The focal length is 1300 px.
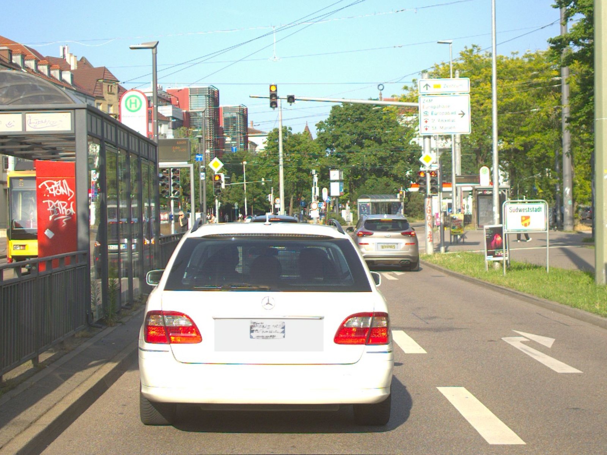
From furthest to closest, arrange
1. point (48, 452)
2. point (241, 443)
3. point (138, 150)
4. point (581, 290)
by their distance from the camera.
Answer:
point (581, 290) > point (138, 150) > point (241, 443) > point (48, 452)

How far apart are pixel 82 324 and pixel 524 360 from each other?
4785mm

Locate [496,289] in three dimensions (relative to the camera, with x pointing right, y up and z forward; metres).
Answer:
(4.26, -1.36, 28.74)

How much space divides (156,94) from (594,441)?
55.2 feet

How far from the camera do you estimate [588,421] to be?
9.87 meters

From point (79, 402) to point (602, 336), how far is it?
30.5 ft

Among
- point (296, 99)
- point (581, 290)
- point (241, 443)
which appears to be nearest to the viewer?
point (241, 443)

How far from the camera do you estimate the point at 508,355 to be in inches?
582

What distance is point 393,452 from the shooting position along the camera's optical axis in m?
8.53

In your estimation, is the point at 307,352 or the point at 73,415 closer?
the point at 307,352

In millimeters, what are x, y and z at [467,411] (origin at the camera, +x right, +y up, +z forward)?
(1309, -1461, 10380)

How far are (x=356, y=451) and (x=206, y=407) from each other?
105cm

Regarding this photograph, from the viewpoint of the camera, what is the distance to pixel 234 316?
818cm

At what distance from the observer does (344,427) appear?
9.53m

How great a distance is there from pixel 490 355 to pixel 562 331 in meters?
3.53

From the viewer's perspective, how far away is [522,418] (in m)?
9.97

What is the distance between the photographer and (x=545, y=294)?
78.8ft

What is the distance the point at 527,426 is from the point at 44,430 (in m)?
3.55

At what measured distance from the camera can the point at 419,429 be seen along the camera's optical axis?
31.4 feet

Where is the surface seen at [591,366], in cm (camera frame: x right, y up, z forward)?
(304, -145, 1376)

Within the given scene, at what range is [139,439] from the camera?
29.7 ft

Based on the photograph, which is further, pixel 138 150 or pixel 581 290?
pixel 581 290

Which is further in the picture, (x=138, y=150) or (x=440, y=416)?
(x=138, y=150)
